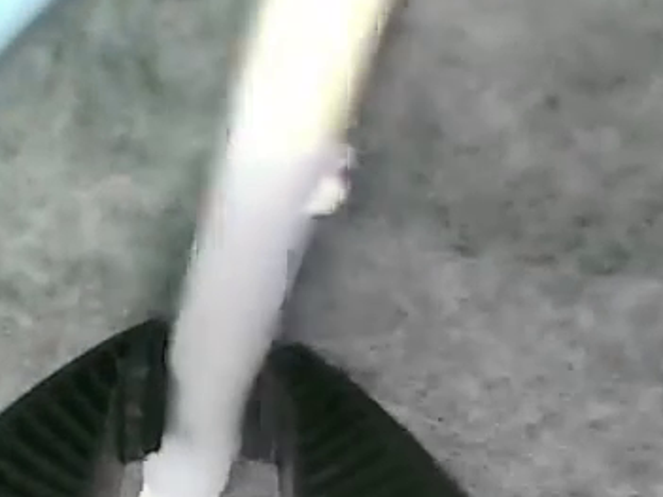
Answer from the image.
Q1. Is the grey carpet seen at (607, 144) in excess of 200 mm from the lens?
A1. No.

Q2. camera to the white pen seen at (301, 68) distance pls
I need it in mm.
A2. 97 mm.

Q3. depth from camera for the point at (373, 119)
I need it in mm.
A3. 104 mm.

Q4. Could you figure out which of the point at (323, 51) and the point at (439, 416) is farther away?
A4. The point at (439, 416).

